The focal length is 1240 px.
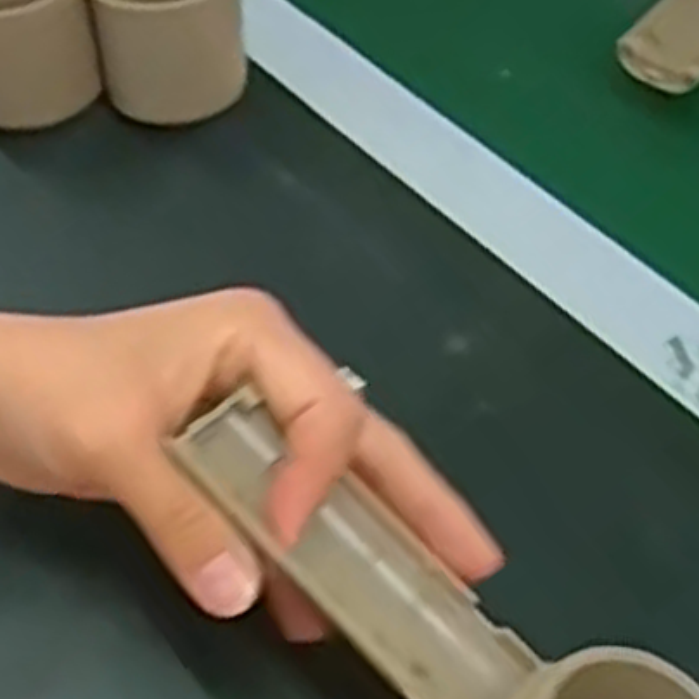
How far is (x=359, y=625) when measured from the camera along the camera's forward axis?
309 mm

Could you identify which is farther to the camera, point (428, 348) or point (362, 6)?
point (362, 6)

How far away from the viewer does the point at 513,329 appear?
1.392 feet

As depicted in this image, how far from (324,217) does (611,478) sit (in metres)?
0.141

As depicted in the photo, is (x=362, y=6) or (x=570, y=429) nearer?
(x=570, y=429)

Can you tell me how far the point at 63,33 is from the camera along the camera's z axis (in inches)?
17.88

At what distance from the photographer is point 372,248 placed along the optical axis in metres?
0.460

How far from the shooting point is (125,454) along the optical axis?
305 millimetres

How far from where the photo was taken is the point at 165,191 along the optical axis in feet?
1.606

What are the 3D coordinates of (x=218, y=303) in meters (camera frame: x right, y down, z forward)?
(-0.035, -0.012, 0.329)

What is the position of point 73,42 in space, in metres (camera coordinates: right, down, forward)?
(-0.104, -0.116, 0.458)

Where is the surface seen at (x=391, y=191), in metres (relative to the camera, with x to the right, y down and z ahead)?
(0.015, -0.058, 0.460)

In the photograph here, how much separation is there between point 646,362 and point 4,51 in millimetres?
254

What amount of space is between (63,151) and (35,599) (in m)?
0.199

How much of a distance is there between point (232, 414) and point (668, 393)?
0.531 feet

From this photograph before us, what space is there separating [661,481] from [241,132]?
20.0 cm

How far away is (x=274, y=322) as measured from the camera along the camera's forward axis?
0.327 m

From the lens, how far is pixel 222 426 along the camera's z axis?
1.071 feet

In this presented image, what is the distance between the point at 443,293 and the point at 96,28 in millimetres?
163

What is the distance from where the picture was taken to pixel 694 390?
0.425m
